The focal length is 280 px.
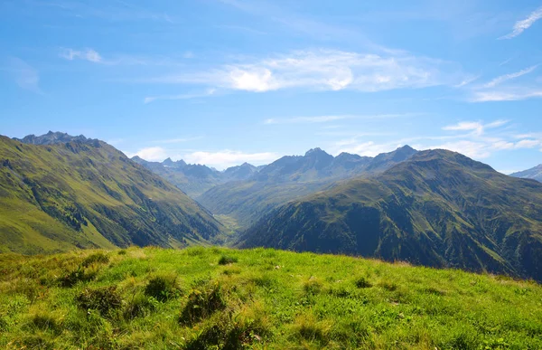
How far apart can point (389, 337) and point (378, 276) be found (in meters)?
5.98

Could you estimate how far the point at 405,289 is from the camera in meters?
11.9

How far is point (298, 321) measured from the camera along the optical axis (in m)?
8.74

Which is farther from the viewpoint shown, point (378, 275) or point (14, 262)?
point (14, 262)

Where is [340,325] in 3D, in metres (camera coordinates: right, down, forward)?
(2.15, 4.67, 8.86)

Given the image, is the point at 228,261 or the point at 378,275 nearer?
the point at 378,275

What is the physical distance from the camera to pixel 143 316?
1020cm

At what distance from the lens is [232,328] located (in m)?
8.27

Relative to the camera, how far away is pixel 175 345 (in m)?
8.03

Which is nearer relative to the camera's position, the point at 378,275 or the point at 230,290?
the point at 230,290

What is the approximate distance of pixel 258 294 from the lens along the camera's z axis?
11609mm

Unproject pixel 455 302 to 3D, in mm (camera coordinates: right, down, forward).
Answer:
(7046, 4858, 10859)

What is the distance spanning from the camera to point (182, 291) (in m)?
12.0

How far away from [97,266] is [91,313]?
572cm

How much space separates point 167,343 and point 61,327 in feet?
13.3

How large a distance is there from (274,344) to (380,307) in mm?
4575

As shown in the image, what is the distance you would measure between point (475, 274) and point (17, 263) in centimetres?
2785

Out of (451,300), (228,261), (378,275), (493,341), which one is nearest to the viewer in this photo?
(493,341)

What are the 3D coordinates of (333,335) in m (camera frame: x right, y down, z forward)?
(1.89, 4.85, 8.59)

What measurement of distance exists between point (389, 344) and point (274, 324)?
348 cm

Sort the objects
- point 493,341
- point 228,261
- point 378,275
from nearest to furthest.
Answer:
point 493,341
point 378,275
point 228,261

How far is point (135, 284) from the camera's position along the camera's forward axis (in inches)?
479

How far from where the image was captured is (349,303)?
10641 millimetres
